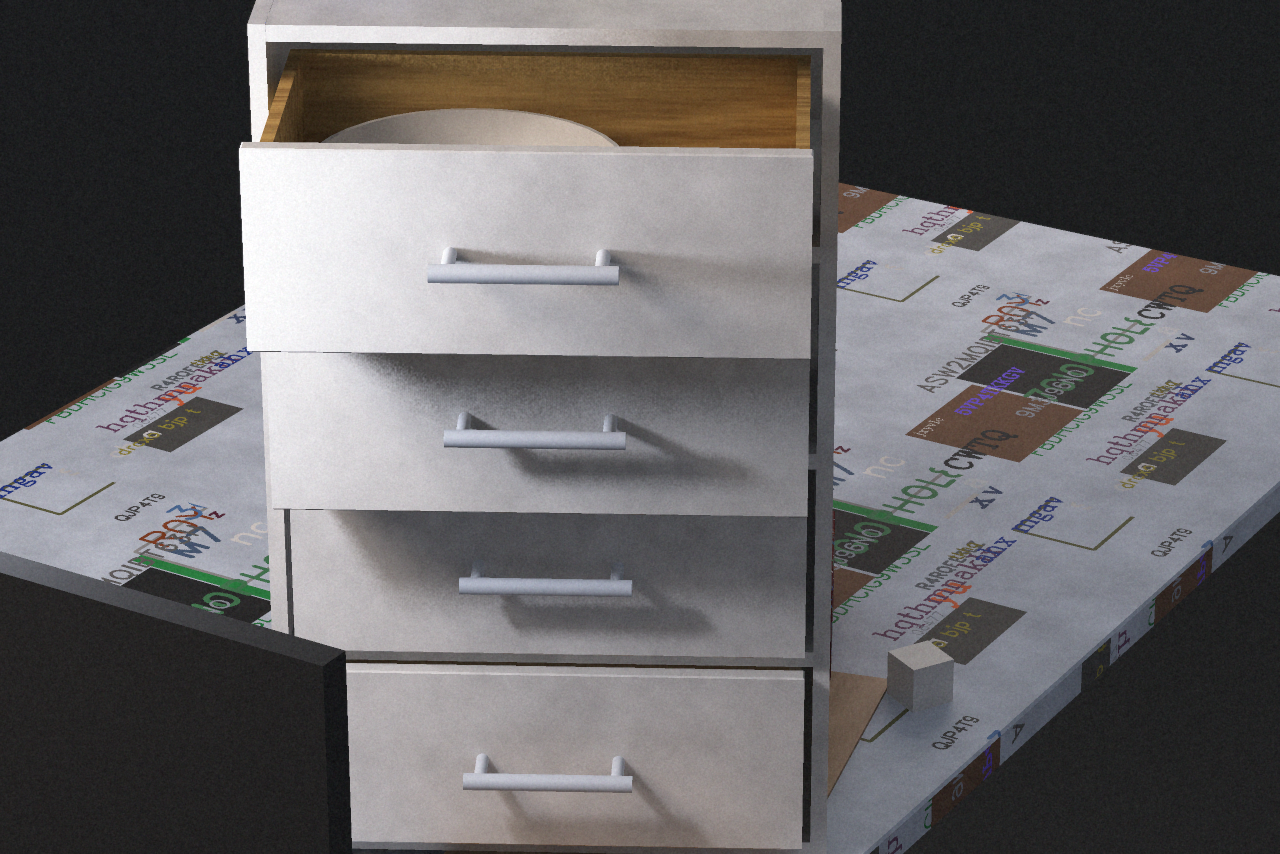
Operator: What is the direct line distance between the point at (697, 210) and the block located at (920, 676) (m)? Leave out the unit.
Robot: 0.64
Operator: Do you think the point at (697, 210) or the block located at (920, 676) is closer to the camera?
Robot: point at (697, 210)
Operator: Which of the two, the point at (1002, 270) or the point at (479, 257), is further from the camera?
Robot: point at (1002, 270)
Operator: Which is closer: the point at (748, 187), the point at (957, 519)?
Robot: point at (748, 187)
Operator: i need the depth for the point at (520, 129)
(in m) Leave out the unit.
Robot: 2.69
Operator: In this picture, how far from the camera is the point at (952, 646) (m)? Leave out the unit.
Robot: 3.12
